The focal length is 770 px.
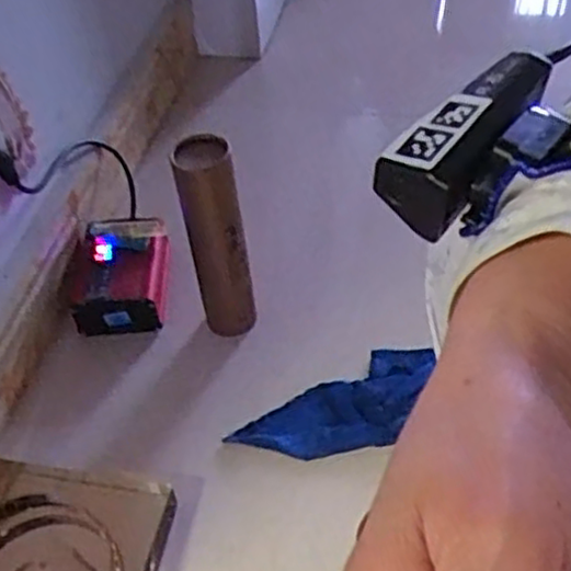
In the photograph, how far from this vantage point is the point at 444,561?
0.163 metres

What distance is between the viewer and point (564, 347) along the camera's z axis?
213 millimetres

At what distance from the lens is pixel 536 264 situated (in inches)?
8.75

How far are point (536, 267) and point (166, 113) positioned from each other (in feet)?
3.309

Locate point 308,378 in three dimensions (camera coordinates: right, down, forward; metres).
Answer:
(0.024, 0.097, 0.794)

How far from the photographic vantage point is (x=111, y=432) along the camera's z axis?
2.534ft

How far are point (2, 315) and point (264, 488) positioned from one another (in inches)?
12.33

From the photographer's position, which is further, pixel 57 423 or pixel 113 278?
pixel 113 278

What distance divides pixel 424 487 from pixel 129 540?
1.861 feet

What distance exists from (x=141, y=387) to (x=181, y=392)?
0.046m

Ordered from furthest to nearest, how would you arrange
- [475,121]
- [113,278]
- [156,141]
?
[156,141] > [113,278] > [475,121]

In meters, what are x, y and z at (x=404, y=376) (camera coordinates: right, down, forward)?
(0.118, 0.090, 0.759)

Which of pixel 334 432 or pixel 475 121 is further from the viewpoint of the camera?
pixel 334 432

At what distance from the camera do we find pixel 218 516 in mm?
697

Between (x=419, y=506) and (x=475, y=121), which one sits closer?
(x=419, y=506)

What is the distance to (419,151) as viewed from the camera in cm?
25.8

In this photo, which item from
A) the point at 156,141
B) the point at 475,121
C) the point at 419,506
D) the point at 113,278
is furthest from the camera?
the point at 156,141

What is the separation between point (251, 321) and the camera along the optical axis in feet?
2.761

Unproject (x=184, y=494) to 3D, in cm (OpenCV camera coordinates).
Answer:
(-9.5, 19.8, 72.0)

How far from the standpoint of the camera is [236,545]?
0.670 metres

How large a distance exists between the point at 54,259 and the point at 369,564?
28.88 inches

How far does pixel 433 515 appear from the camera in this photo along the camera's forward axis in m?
0.169

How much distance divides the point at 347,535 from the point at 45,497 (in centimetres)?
27.9
